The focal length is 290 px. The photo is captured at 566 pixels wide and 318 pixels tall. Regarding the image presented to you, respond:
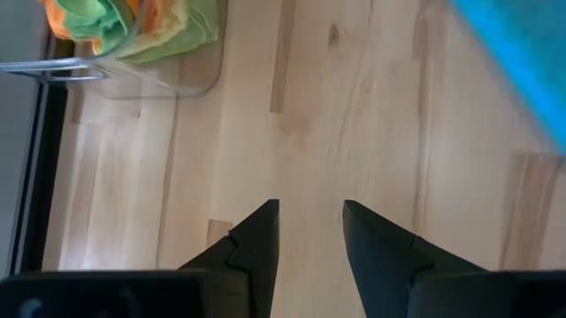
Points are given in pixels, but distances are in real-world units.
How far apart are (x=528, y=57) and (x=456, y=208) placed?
0.11 meters

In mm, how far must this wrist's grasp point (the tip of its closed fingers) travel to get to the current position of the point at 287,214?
123

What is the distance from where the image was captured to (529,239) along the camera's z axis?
0.614 feet

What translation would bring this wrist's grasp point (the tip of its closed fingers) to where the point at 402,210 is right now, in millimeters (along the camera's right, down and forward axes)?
(76, 17, 99)

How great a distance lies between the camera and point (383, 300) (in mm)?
72

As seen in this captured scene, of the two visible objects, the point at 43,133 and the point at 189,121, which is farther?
the point at 43,133

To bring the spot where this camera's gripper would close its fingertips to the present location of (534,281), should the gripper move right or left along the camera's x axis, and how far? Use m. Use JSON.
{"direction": "right", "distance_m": 0.020}

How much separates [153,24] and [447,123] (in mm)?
229

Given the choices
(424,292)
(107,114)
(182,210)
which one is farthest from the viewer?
(107,114)

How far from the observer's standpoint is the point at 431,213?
8.01 inches

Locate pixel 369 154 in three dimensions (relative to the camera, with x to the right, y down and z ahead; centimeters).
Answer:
(6.4, -0.6, 21.8)

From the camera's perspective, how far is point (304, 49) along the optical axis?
0.24 m

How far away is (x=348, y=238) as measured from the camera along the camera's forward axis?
0.10 meters

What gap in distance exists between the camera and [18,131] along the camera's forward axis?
0.29 metres

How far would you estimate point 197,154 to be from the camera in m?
0.26

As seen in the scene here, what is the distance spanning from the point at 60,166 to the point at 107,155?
62mm

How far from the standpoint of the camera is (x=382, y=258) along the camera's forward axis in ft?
0.23

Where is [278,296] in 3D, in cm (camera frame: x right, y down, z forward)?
(-0.6, 10.7, 22.7)

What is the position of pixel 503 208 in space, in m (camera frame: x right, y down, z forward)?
(0.148, 0.032, 0.192)

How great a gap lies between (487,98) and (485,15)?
60 millimetres

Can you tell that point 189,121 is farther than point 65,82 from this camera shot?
No

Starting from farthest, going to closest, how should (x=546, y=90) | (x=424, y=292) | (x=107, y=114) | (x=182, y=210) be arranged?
(x=107, y=114) → (x=182, y=210) → (x=546, y=90) → (x=424, y=292)

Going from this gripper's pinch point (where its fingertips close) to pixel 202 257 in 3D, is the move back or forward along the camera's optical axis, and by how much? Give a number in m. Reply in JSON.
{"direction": "back", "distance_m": 0.046}

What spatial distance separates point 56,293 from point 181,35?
249 millimetres

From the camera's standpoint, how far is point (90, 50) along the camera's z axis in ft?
0.97

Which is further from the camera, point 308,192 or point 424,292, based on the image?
point 308,192
